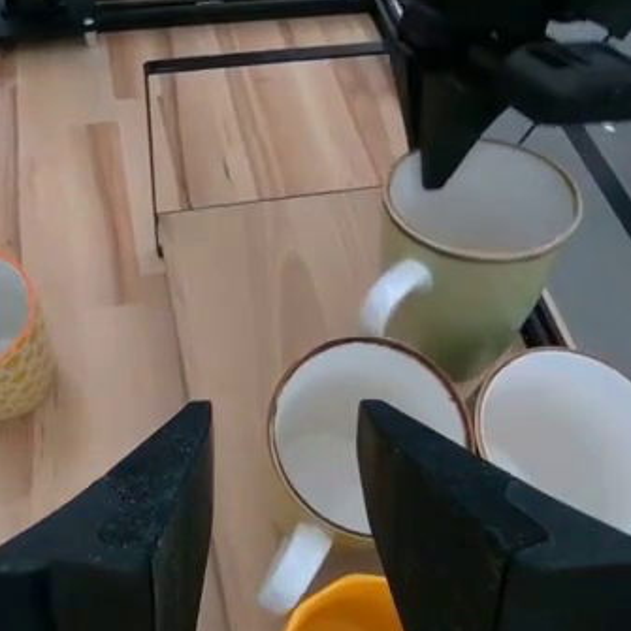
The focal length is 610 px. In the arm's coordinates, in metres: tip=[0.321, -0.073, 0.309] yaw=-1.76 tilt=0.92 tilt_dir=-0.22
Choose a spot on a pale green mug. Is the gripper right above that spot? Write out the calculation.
Pale green mug: pixel (477, 255)
Going straight down, the gripper lands at: (230, 612)
Offset right in the image ~ 0.111 m
Offset up in the image ~ 0.140 m
Image right, in the arm's axes = (cos(yaw), sin(yaw)) = (cos(-1.76), sin(-1.76)) = (-0.188, -0.982)
Image up, in the arm's axes = (-sin(yaw), cos(yaw)) = (0.982, -0.188)
Move = offset right * image right + offset up * image up = 0.111 * (-0.188, -0.982) + 0.140 * (0.982, -0.188) = (0.117, -0.135) m
Target = tip + move = (0.321, -0.073) + (0.117, -0.135) = (0.438, -0.208) m
Length of the move = sqrt(0.117**2 + (-0.135)**2) = 0.179 m
Lined up (within 0.02 m)? 0.179 >= 0.02, so no
